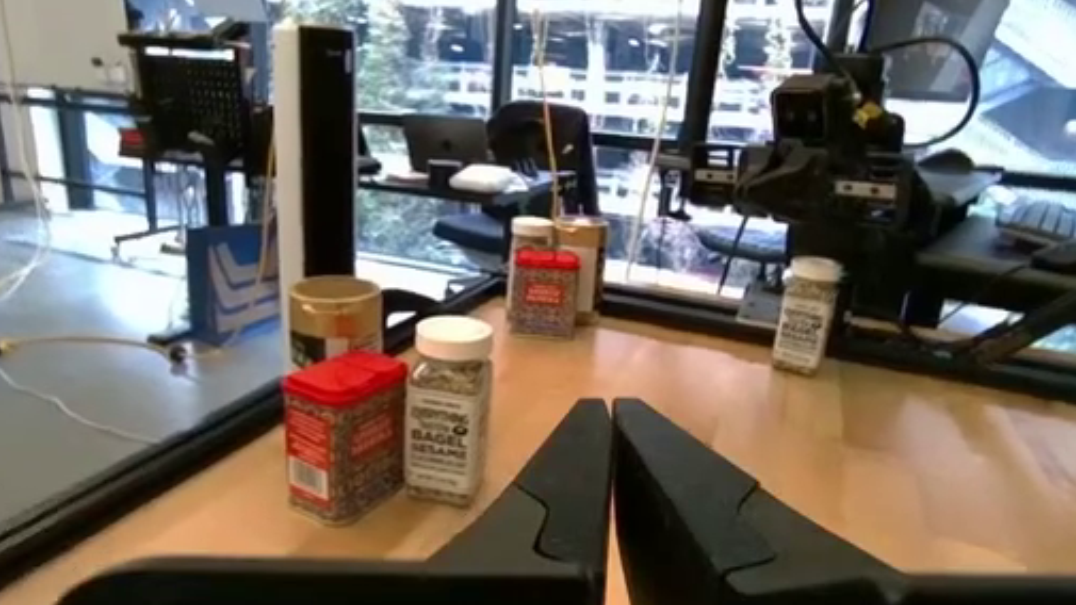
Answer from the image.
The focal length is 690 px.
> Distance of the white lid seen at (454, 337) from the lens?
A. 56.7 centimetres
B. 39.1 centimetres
B
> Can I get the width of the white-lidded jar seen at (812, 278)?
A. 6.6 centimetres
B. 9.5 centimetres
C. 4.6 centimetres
C
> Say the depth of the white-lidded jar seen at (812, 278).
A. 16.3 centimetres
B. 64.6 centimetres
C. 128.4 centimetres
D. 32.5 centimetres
B
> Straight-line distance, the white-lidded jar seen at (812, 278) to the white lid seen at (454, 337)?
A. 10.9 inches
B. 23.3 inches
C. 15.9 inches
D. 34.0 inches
C
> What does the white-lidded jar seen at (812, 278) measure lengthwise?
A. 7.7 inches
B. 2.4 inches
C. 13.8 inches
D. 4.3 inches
D
